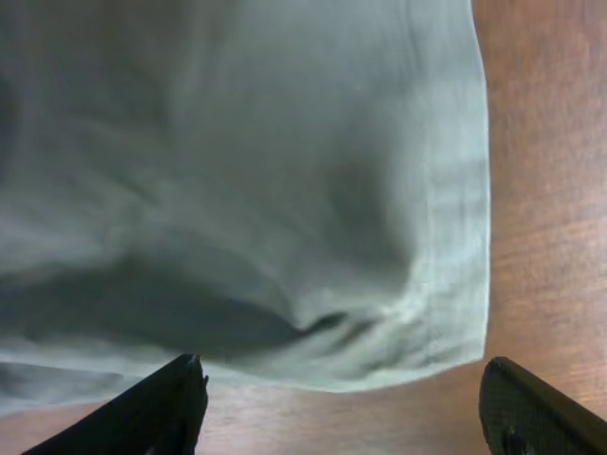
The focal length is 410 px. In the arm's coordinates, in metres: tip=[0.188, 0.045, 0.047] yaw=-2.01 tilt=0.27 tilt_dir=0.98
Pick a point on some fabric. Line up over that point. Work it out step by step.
Fabric: at (215, 185)
Going straight down, the gripper lands at: (382, 275)
Error right in the picture: about -0.061 m
Error up in the picture: about 0.026 m
Picture right, in the arm's axes = (cos(yaw), sin(yaw)) = (cos(-2.01), sin(-2.01)) = (-0.425, -0.905)
Picture up, in the arm's axes = (-sin(yaw), cos(yaw)) = (0.905, -0.425)
Move = error right * picture right + error up * picture up = -0.061 * (-0.425, -0.905) + 0.026 * (0.905, -0.425) = (0.049, 0.044) m
Goal = tip + move = (0.188, 0.045) + (0.049, 0.044) = (0.237, 0.089) m
Distance to move = sqrt(0.049^2 + 0.044^2) = 0.066 m
Lined up before moving (within 0.02 m)? 0.066 >= 0.02, so no
